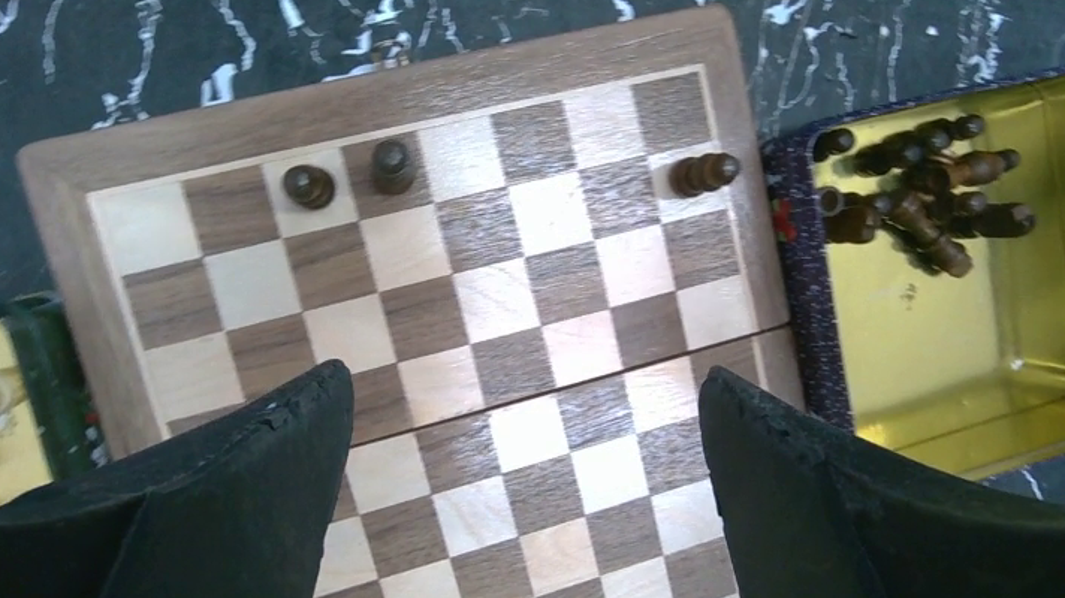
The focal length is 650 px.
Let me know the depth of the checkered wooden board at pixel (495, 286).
around 0.269 metres
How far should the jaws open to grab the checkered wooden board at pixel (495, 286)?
around 0.120 metres
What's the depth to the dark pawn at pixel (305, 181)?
around 0.214 metres
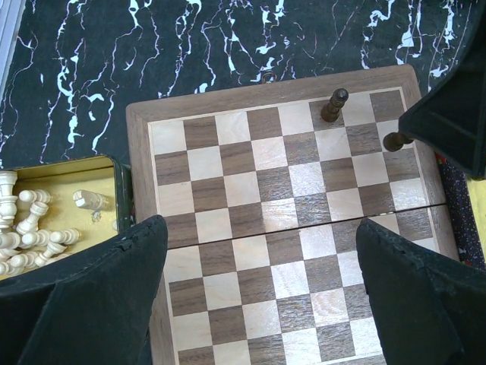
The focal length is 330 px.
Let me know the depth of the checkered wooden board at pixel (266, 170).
around 0.309 metres
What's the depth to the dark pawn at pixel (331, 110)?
around 0.296 metres
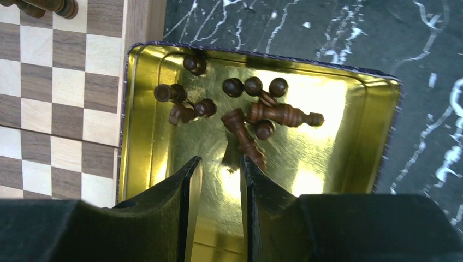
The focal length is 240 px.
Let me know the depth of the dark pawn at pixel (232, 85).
around 0.168 metres
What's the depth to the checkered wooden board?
around 0.192 metres
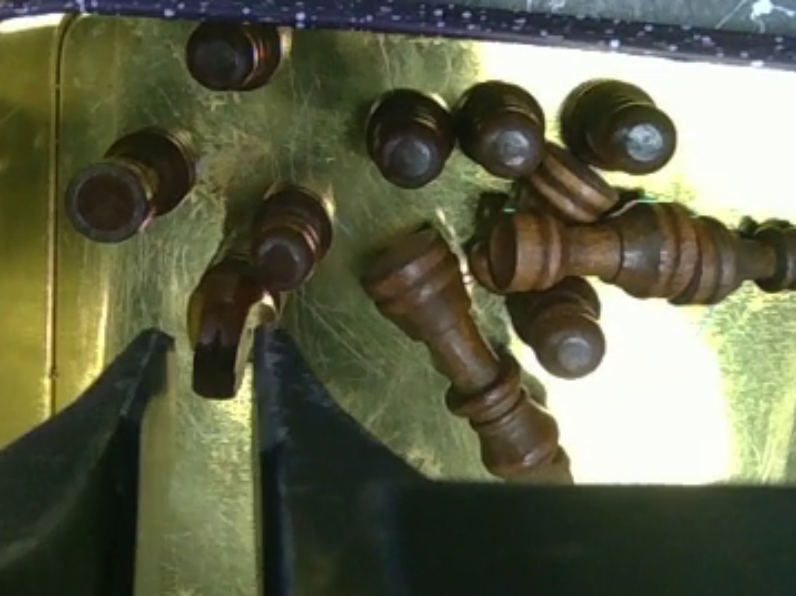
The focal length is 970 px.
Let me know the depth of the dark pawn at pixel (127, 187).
around 0.154 metres
